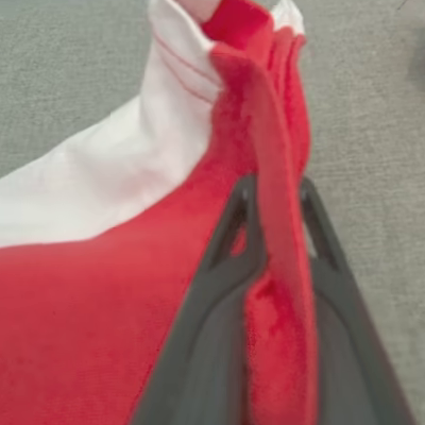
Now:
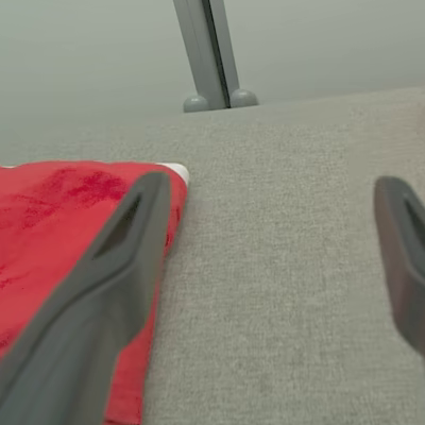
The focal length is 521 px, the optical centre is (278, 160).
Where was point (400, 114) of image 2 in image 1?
[354, 46]
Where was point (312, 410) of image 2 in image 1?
out of view
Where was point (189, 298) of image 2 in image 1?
out of view
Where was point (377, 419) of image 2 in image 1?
out of view
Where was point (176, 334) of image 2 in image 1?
out of view
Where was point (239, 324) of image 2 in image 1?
out of view
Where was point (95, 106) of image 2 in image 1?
out of view
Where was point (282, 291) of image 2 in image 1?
out of view
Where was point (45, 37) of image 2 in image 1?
out of view
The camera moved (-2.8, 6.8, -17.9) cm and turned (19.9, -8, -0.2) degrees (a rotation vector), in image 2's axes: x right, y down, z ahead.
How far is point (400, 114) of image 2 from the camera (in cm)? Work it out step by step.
Same point in image 1: (354, 46)
Lens distortion: small
Without the rotation = (354, 46) rotated by (-19.9, 8, 0.2) degrees = (429, 229)
Parallax in y = 229 - 114 = 115 px
Pixels from centre = 229 - 160 = 69 px
Depth = (focal length * move down - pixels from centre * move ahead) / parallax = (521 * 6.8 - 69 * (-17.9)) / 115 = (3542.8 - (-1235.1)) / 115 = 4777.9 / 115 = 41.5 cm
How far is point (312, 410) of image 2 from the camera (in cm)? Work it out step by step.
Same point in image 1: out of view, so can't triangulate
Depth: about 21.4 cm
